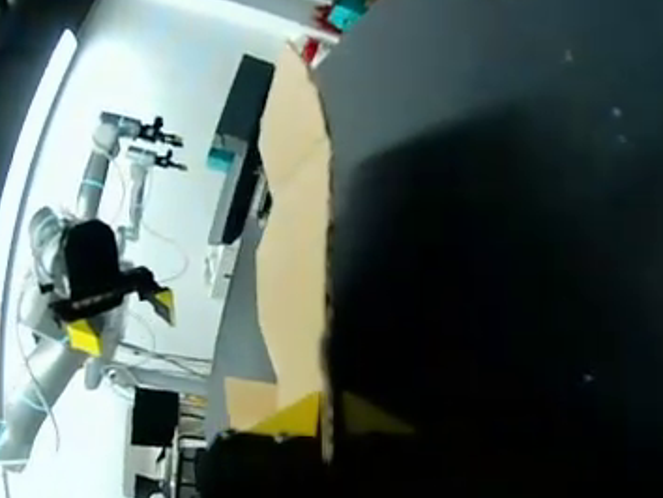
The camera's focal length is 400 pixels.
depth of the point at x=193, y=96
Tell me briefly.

The scene depth at the point at x=193, y=96 is 303 cm.

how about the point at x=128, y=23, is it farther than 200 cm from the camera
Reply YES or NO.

YES

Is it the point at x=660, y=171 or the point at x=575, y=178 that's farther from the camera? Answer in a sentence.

Ranking the point at x=660, y=171 and the point at x=575, y=178 by depth, the farther comes out as the point at x=575, y=178.

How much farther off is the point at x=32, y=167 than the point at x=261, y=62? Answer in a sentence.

Depth-wise, the point at x=32, y=167 exceeds the point at x=261, y=62 by 122 cm.

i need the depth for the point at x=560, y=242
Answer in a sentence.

Seen from the camera, the point at x=560, y=242 lies at a depth of 11 cm.

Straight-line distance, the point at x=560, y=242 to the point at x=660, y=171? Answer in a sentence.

The point at x=560, y=242 and the point at x=660, y=171 sit about 4 cm from each other.

